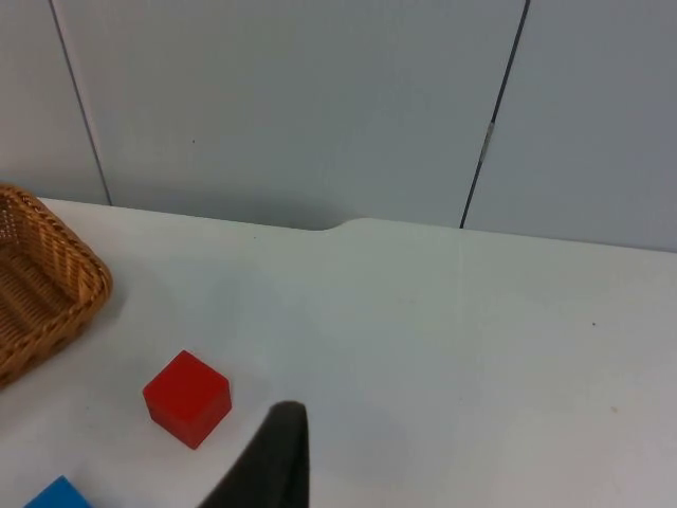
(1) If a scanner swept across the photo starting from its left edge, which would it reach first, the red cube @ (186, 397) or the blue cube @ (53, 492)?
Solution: the blue cube
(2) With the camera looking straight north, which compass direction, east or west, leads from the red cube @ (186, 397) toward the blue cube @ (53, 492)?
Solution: west
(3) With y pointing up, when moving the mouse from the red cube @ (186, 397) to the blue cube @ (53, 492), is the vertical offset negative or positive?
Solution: negative
